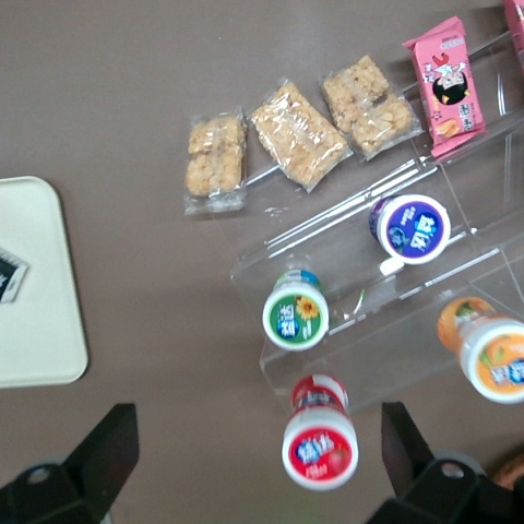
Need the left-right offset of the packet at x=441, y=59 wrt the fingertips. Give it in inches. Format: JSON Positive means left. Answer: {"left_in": -6.1}
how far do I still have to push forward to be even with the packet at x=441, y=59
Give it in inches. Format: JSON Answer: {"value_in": 11.1}
